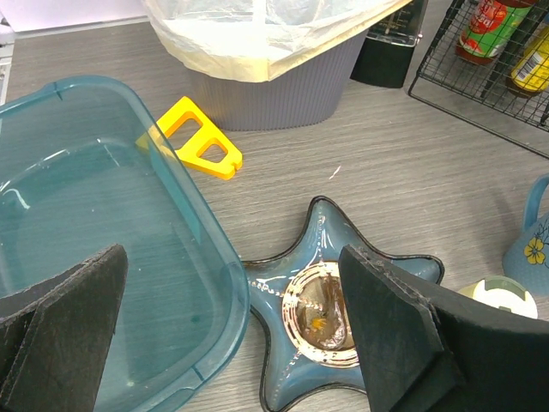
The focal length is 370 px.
(1) What's the lateral misalignment of the star-shaped dish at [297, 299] relative to the jaws (cm)? Roughly is fine. Use a full sentence.
Solution: The left/right gap between the gripper fingers and the star-shaped dish measures 6 cm right.
(2) how far is the ribbed grey bin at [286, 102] off the gripper centerline, left or right (cm)? Roughly is fine. Use a full sentence.
Solution: The lateral move that lines the hand up with the ribbed grey bin is 5 cm right.
(3) What's the approach distance from the fingertips to the ribbed grey bin (cm)? Roughly is fine. Use a full sentence.
Solution: The forward offset of the ribbed grey bin from the gripper's fingertips along the gripper's axis is 30 cm.
(4) You're trying to reach the translucent teal tub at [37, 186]. Move left or right? Use a full sentence.
Solution: The translucent teal tub lies to the gripper's left.
(5) How much does the wrist need to advance for the fingertips to be even with the translucent teal tub (cm)? Roughly is fine. Use a full sentence.
Solution: For the fingertips to be even with the translucent teal tub, the arm must advance 23 cm.
(6) if the hand moves 22 cm straight ahead, does it still fall short of the star-shaped dish
Return a boolean.
Solution: False
